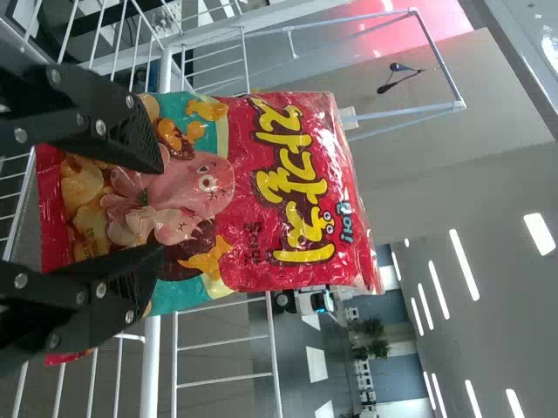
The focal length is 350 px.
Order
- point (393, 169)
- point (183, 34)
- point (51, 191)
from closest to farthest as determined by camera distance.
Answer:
point (51, 191) → point (183, 34) → point (393, 169)

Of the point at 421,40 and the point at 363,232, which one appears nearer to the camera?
the point at 363,232

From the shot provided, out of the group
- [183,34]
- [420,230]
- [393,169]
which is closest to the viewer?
[183,34]

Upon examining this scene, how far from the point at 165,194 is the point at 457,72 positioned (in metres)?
1.643

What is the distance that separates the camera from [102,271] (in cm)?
13.5

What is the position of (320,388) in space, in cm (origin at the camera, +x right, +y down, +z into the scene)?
(65.2, 318.1, 594.7)

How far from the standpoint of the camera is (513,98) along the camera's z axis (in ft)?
4.479

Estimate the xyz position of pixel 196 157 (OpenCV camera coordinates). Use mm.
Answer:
(-54, -31, 214)

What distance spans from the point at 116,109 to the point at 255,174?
0.322 ft

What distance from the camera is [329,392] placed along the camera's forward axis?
6.577 metres

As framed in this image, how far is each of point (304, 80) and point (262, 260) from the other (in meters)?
1.636

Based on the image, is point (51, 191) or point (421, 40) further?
point (421, 40)

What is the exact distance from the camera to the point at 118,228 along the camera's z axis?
0.613 feet

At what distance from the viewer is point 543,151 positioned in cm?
131.5

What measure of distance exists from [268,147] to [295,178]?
1.05 inches

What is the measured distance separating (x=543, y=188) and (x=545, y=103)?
5.478 ft

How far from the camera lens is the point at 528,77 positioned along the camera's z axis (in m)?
0.287

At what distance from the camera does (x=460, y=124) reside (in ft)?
4.524

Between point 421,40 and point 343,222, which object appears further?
point 421,40

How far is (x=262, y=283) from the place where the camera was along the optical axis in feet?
0.713

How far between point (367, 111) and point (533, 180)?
0.799 meters

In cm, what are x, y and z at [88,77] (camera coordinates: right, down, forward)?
(-6.9, -4.6, 12.1)

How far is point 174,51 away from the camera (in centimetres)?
42.5
